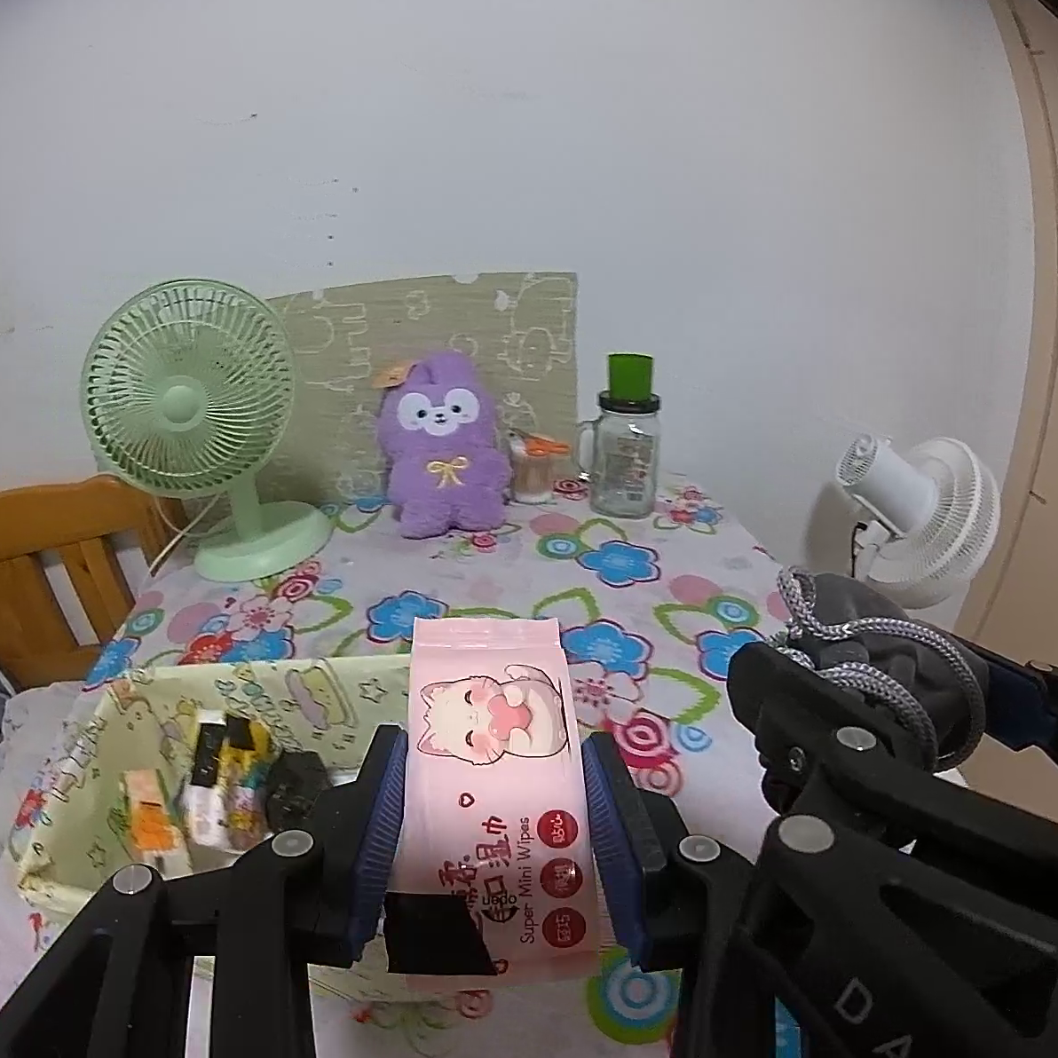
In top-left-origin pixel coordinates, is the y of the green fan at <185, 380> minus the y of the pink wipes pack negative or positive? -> negative
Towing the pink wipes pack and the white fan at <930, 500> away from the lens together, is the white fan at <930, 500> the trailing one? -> no
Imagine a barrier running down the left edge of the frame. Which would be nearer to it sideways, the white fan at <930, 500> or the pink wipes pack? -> the pink wipes pack
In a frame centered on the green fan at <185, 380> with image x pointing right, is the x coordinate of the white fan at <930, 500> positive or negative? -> positive
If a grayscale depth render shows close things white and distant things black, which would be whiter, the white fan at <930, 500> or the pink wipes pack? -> the pink wipes pack
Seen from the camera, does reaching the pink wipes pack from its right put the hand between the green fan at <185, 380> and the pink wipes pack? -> no
